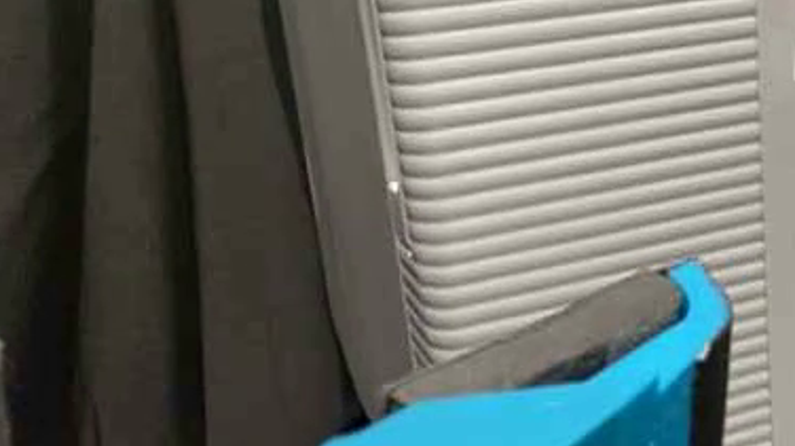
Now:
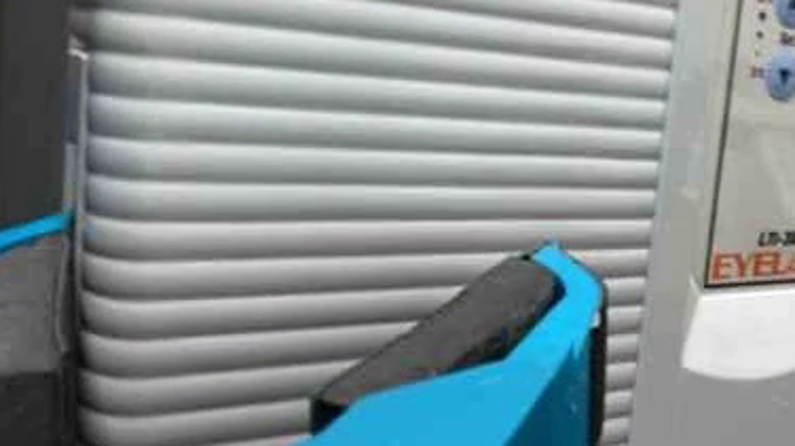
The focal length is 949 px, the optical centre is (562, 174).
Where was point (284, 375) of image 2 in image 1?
[509, 104]
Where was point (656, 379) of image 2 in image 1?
[777, 103]
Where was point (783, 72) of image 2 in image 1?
out of view
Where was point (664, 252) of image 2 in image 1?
out of view
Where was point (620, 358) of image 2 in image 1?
[745, 78]
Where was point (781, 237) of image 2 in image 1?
out of view
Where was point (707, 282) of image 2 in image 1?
out of view
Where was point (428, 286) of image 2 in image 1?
[593, 38]
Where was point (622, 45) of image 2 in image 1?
out of view
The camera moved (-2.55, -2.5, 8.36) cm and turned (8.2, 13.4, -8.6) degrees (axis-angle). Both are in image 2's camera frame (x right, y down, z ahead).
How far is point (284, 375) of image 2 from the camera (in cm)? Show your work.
Same point in image 1: (509, 104)
Lens distortion: small
Corrected for the turn = (509, 104) rotated by (-8.2, -13.4, 8.6) degrees = (281, 215)
Parallax in y = 215 - 375 = -160 px
Pixels from centre = 215 - 174 = 41 px
Depth = (focal length · move down - pixels from centre · move ahead) / parallax = (949 · (-2.5) - 41 · 8.36) / (-160) = (-2372.5 - 342.76) / (-160) = -2715.26 / (-160) = 17.0 cm
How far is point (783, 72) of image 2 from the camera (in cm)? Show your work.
Same point in image 1: out of view, so can't triangulate
Estimated depth ≈ 23.2 cm
